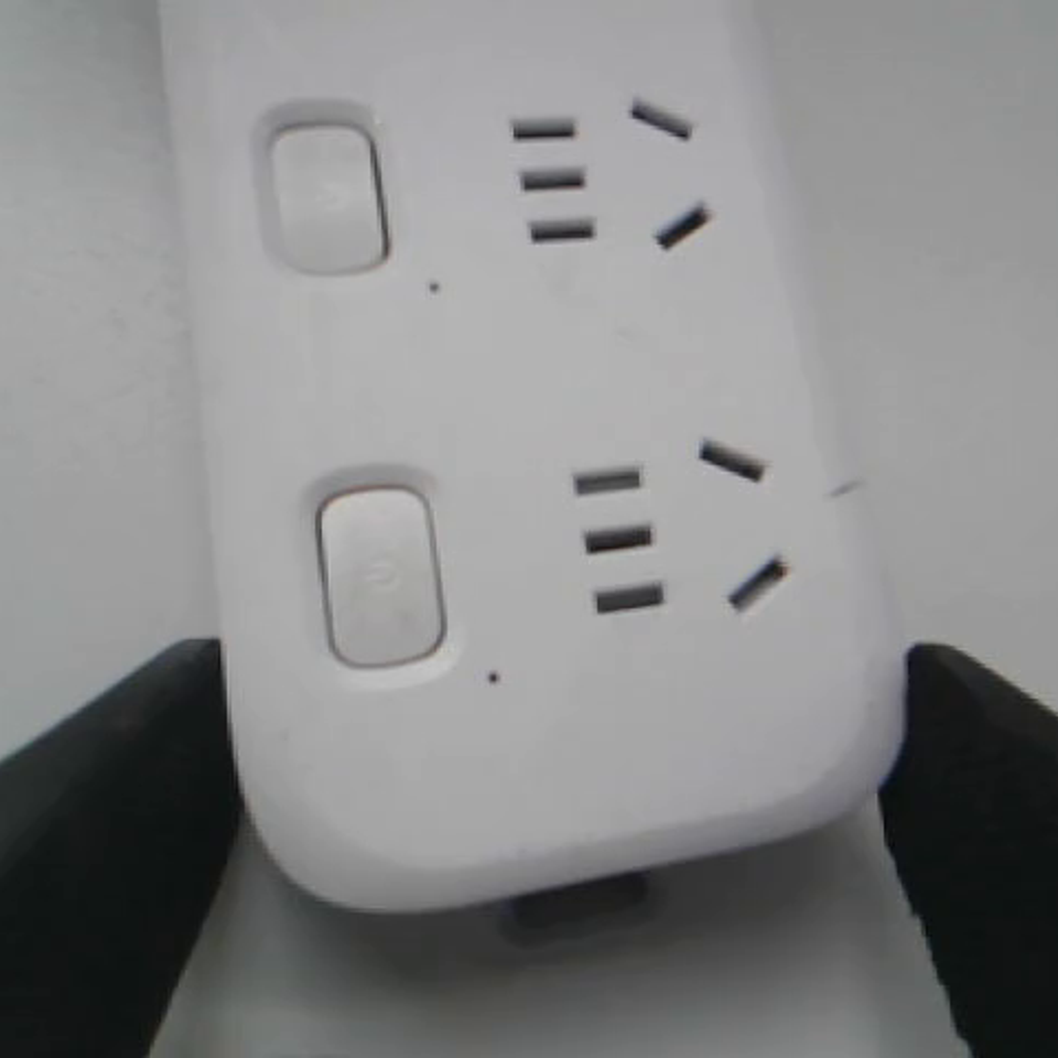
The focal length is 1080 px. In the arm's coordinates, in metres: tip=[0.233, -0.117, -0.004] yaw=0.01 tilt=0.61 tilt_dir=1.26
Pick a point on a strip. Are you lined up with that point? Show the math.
Strip: at (563, 397)
Going straight down, the gripper lands at: (573, 769)
Offset right in the picture ≈ -0.007 m
Offset up in the picture ≈ 0.035 m
Picture right, in the arm's axes = (cos(yaw), sin(yaw)) = (cos(0.01), sin(0.01)) = (1.000, 0.010)
Picture up, in the arm's axes = (-sin(yaw), cos(yaw)) = (-0.010, 1.000)
Move = offset right × picture right + offset up × picture up = -0.007 × (1.000, 0.010) + 0.035 × (-0.010, 1.000) = (-0.007, 0.035) m
Target = tip + move = (0.233, -0.117) + (-0.007, 0.035) = (0.226, -0.082) m
Length of the move = √((-0.007)² + 0.035²) = 0.036 m
Lined up (within 0.02 m)? 0.036 ≥ 0.02, so no
